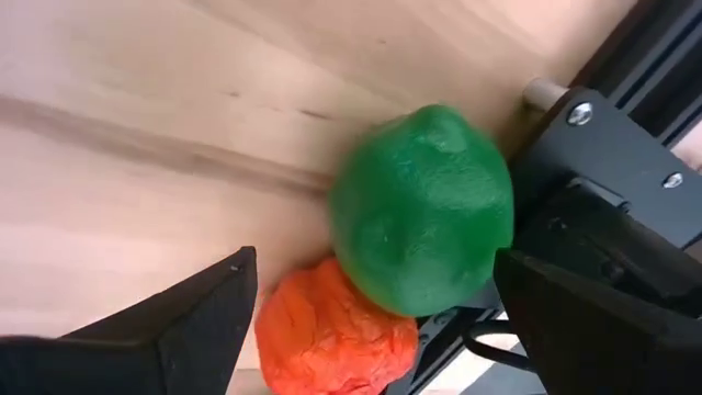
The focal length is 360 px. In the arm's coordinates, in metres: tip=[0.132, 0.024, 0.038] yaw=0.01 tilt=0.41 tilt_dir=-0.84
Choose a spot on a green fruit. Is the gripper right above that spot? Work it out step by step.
Green fruit: pixel (422, 209)
Going straight down, the gripper lands at: (366, 228)
Error right in the picture ≈ 0.017 m
Error up in the picture ≈ 0.009 m
Picture right, in the arm's axes = (cos(yaw), sin(yaw)) = (cos(0.01), sin(0.01)) = (1.000, 0.010)
Picture up, in the arm's axes = (-sin(yaw), cos(yaw)) = (-0.010, 1.000)
Move = error right · picture right + error up · picture up = 0.017 · (1.000, 0.010) + 0.009 · (-0.010, 1.000) = (0.017, 0.009) m
New position = tip + move = (0.132, 0.024) + (0.017, 0.009) = (0.149, 0.033) m
Length of the move = √(0.017² + 0.009²) = 0.019 m
Lined up (within 0.02 m)? 0.019 < 0.02, so yes
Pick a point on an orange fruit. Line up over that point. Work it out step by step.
Orange fruit: pixel (335, 334)
Going straight down, the gripper lands at: (366, 228)
Error right in the picture ≈ -0.013 m
Error up in the picture ≈ -0.058 m
Picture right, in the arm's axes = (cos(yaw), sin(yaw)) = (cos(0.01), sin(0.01)) = (1.000, 0.010)
Picture up, in the arm's axes = (-sin(yaw), cos(yaw)) = (-0.010, 1.000)
Move = error right · picture right + error up · picture up = -0.013 · (1.000, 0.010) + (-0.058) · (-0.010, 1.000) = (-0.012, -0.058) m
New position = tip + move = (0.132, 0.024) + (-0.012, -0.058) = (0.120, -0.034) m
Length of the move = √((-0.012)² + (-0.058)²) = 0.059 m
Already lined up (within 0.02 m)? 0.059 ≥ 0.02, so no
